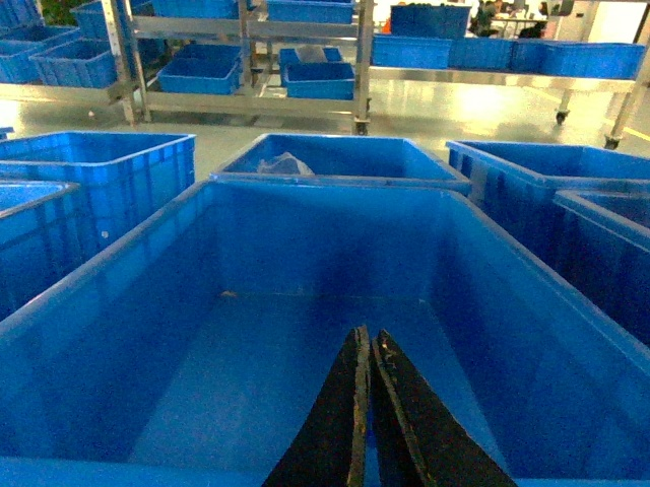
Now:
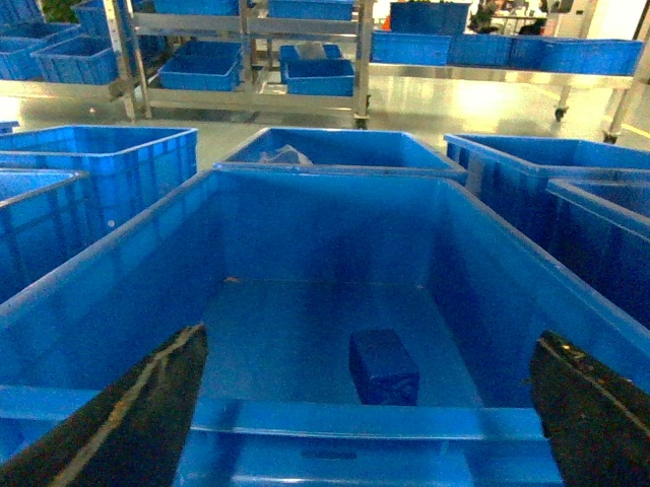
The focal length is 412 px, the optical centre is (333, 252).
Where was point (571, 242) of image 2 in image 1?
[579, 257]
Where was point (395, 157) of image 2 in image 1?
[397, 166]
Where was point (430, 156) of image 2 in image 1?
[432, 165]
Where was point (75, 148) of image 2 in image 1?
[70, 156]
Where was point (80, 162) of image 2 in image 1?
[73, 172]
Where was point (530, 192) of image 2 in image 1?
[536, 203]
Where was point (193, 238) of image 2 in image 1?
[187, 254]
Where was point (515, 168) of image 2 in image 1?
[520, 179]
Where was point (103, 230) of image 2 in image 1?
[96, 243]
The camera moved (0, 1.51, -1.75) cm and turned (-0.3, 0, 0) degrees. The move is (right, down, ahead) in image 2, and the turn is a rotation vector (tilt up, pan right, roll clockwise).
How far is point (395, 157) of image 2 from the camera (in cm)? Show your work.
In image 1: (397, 166)
Lens distortion: small
Corrected for the turn = (397, 166) rotated by (0.3, 0, 0) degrees = (397, 164)
Parallax in y = 164 − 157 = 7 px, too small to triangulate
Estimated depth ≈ 96.1 cm
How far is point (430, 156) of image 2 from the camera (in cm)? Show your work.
In image 1: (432, 165)
Lens distortion: small
Corrected for the turn = (432, 165) rotated by (0.3, 0, 0) degrees = (432, 163)
Parallax in y = 163 − 156 = 7 px, too small to triangulate
Estimated depth ≈ 70.5 cm
